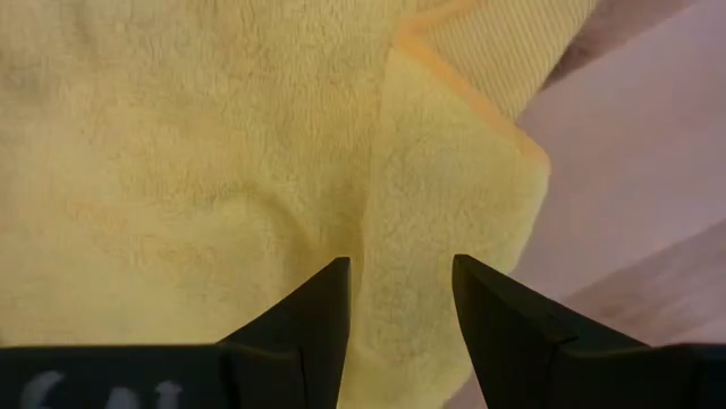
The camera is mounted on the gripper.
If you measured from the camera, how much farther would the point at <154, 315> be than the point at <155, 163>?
2.3 cm
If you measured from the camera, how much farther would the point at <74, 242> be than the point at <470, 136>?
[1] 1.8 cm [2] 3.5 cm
2
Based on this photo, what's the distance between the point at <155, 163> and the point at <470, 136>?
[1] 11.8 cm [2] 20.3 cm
1
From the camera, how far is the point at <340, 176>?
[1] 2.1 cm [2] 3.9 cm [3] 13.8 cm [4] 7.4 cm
3
